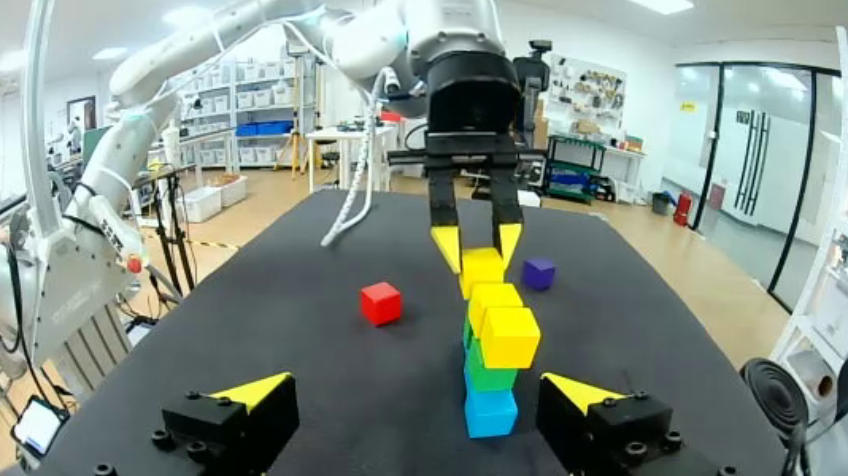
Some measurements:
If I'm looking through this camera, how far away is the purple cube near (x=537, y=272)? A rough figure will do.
The z-distance from the camera to the purple cube near (x=537, y=272) is 406 millimetres.
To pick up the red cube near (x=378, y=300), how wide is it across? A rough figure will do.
Edge to edge, the red cube near (x=378, y=300) spans 40 millimetres.
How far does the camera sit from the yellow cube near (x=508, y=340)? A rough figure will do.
The z-distance from the camera to the yellow cube near (x=508, y=340) is 195 millimetres.
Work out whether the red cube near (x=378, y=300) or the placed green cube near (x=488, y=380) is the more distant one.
Checking the red cube near (x=378, y=300) against the placed green cube near (x=488, y=380), the farther from the camera turns out to be the red cube.
